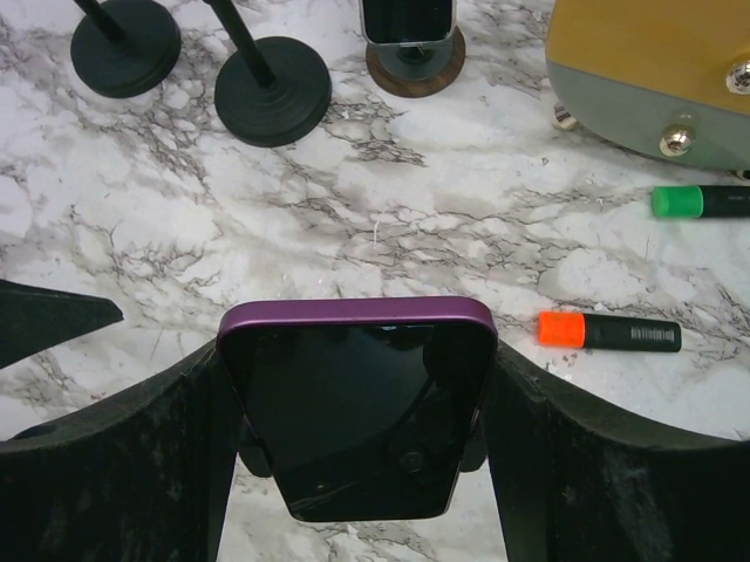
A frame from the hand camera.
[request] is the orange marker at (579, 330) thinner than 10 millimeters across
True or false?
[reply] False
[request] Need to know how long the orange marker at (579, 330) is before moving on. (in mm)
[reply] 106
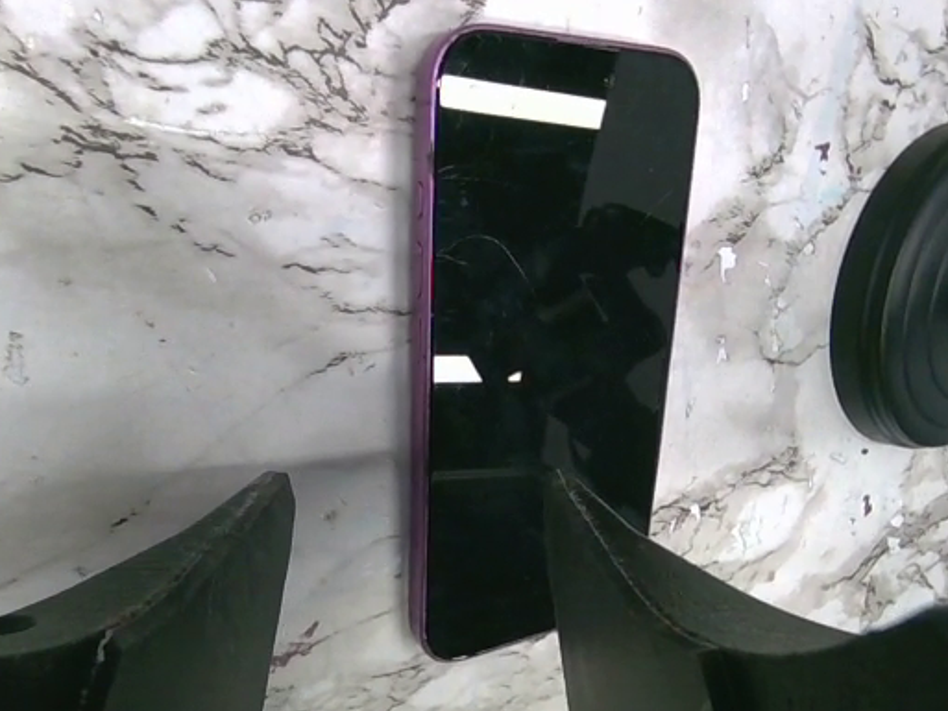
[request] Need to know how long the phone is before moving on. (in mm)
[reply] 146
